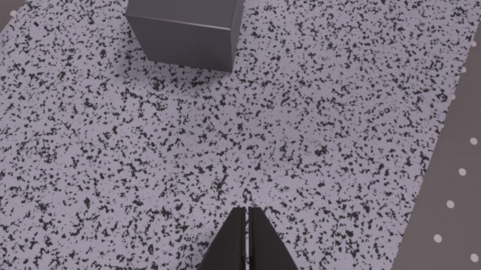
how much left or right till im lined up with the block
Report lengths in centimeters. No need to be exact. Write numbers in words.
Three centimetres left.

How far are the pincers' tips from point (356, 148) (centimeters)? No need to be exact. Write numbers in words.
Eight centimetres.

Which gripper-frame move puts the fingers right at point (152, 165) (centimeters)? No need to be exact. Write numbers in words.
Five centimetres left, then zero centimetres up, then four centimetres forward.

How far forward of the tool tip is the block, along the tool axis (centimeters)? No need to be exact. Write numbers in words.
Four centimetres.

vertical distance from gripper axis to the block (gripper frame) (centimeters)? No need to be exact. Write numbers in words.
Eight centimetres up.

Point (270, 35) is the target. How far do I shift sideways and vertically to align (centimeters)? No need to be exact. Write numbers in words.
One centimetre right, then seven centimetres up.

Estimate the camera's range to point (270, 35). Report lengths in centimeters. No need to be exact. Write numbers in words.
Twenty-two centimetres.

